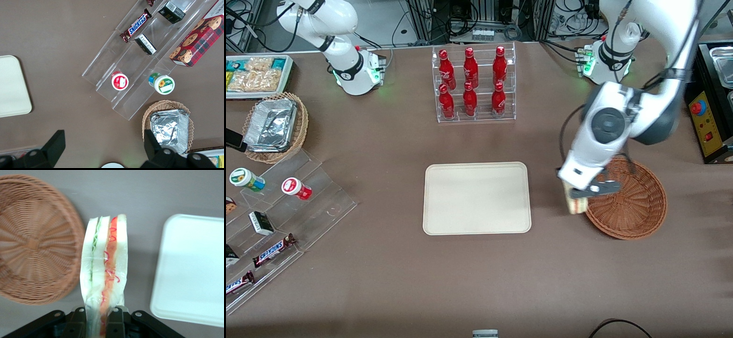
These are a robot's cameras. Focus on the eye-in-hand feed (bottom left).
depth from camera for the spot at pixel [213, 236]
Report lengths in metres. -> Roughly 0.313 metres.
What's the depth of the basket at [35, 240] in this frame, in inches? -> The camera is 13.4 inches from the basket at [35, 240].
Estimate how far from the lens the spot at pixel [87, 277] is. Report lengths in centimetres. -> I'd say 13.4 centimetres.
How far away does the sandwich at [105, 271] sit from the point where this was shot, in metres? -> Its depth is about 0.136 metres.
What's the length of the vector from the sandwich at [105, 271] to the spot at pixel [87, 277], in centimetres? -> 1.9 centimetres
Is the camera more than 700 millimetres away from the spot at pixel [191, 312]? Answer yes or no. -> No.
